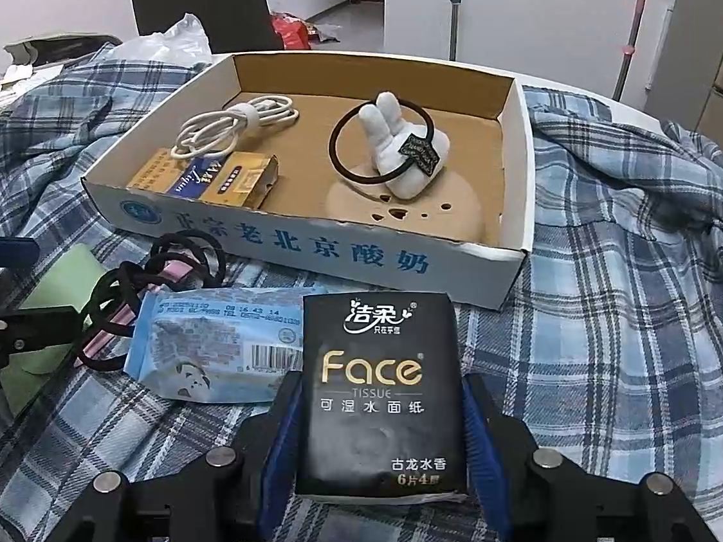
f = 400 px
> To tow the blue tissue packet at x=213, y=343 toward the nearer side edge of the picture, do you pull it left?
yes
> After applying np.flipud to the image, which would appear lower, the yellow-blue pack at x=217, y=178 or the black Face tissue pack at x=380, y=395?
the yellow-blue pack
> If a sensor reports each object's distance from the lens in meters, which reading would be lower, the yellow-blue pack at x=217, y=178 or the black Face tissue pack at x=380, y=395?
the black Face tissue pack
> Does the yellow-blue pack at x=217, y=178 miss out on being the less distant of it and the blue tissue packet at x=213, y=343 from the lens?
yes
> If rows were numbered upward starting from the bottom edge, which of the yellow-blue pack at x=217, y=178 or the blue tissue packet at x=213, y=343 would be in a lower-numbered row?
the blue tissue packet
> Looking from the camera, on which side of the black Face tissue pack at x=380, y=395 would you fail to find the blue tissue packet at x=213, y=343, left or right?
right
